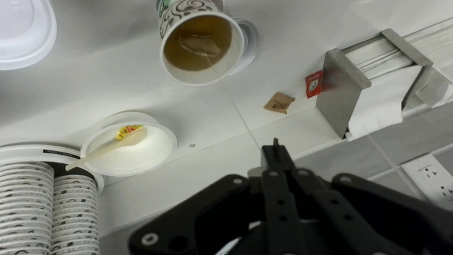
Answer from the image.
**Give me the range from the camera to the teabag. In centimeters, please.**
32.3 centimetres

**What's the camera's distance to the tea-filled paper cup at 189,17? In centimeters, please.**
23.4 centimetres

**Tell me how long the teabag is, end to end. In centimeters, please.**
4.8 centimetres

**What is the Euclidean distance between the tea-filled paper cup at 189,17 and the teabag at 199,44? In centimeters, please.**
8.9 centimetres

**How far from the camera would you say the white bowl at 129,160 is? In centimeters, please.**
49.9 centimetres

